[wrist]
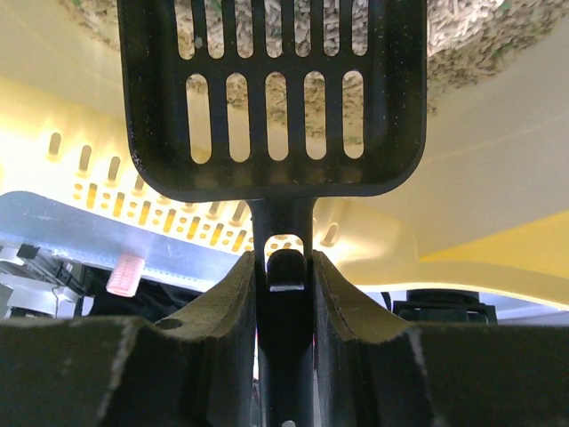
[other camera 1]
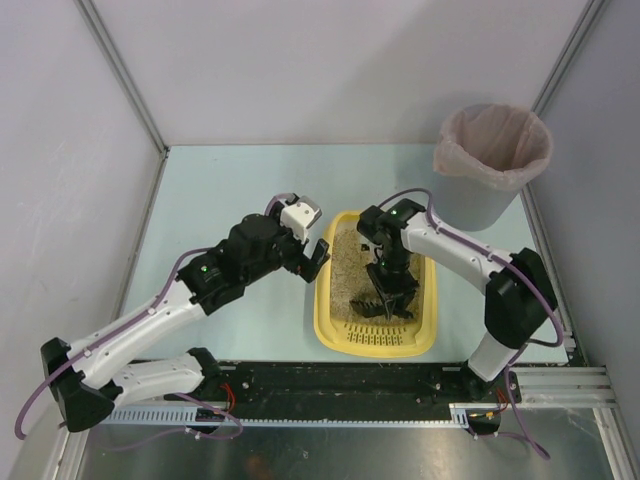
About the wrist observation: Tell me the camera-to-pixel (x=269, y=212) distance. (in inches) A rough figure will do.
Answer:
approximately 5 inches
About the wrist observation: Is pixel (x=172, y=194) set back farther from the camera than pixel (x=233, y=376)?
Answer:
yes
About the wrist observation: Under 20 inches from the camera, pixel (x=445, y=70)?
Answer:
yes
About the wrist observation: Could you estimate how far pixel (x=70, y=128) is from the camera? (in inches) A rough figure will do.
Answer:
approximately 6 inches
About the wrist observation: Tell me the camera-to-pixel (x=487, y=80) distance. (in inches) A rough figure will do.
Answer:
approximately 7 inches
